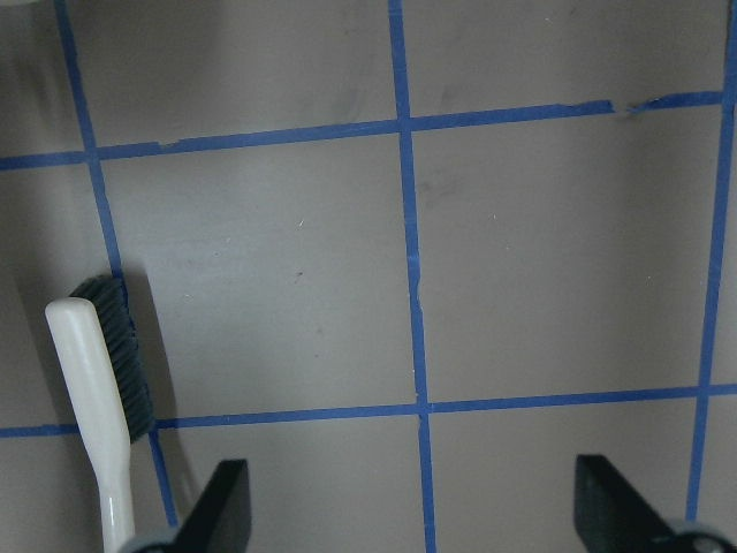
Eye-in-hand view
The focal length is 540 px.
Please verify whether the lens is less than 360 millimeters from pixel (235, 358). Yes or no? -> No
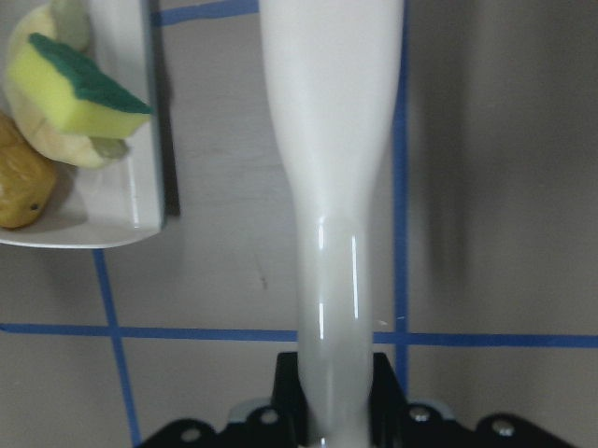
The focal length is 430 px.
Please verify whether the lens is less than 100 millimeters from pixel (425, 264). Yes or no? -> No
